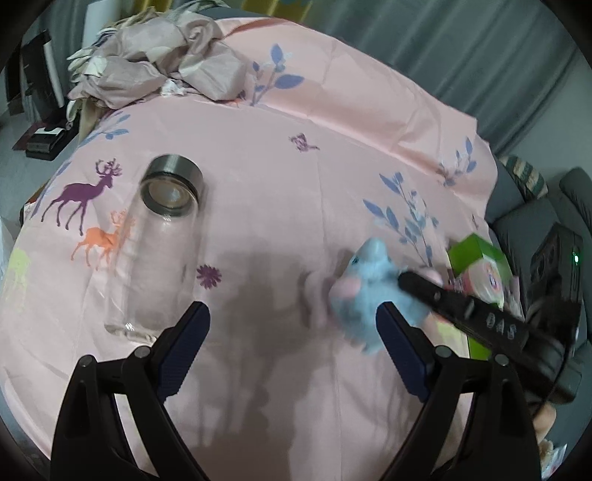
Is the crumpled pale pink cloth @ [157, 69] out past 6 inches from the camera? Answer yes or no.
Yes.
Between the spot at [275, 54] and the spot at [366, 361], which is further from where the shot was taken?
The spot at [275, 54].
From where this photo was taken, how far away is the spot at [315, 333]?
About 8.6 inches.
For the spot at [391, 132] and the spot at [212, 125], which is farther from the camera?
The spot at [391, 132].
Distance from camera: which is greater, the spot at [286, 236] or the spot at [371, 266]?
The spot at [286, 236].
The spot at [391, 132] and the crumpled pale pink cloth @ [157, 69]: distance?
About 22.0 inches.
